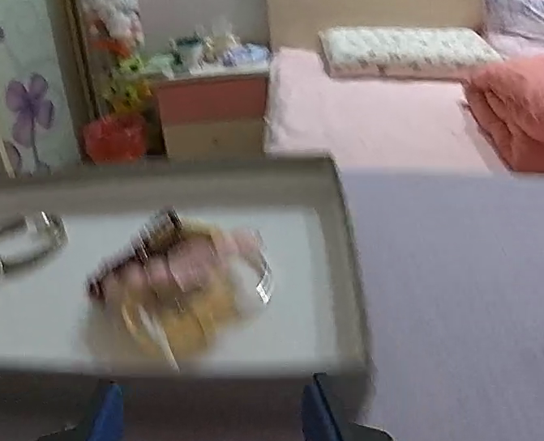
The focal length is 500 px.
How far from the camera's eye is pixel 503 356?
0.226 meters

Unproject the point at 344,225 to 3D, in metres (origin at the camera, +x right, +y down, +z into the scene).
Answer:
(0.042, 0.002, 0.288)

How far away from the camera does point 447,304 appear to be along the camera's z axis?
0.861 feet

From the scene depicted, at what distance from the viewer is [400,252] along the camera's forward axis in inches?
12.16

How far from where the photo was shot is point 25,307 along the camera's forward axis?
0.902 feet

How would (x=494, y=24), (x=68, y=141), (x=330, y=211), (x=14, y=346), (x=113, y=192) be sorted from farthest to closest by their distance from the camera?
(x=68, y=141) → (x=494, y=24) → (x=113, y=192) → (x=330, y=211) → (x=14, y=346)

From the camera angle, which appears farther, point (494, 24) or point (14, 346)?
point (494, 24)

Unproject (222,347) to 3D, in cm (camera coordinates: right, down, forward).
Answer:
(-2.4, 6.3, 24.2)

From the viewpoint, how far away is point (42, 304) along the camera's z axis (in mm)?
276

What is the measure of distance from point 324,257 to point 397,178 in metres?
0.131

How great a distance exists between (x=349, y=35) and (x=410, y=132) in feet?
2.455

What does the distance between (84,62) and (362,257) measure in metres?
2.173

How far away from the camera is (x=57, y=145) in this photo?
1.940 meters

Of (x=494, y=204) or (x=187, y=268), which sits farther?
(x=494, y=204)

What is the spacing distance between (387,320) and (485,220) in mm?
133

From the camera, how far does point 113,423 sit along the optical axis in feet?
0.328

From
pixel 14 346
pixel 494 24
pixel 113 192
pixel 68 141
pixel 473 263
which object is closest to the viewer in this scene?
pixel 14 346

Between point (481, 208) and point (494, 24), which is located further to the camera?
point (494, 24)

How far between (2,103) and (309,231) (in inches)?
62.00

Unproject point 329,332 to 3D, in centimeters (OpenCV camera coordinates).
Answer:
(3.0, 5.6, 24.7)

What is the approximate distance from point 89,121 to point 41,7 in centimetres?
63.9

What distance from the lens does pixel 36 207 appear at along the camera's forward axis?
1.220 ft

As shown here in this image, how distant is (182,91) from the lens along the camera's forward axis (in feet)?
6.247
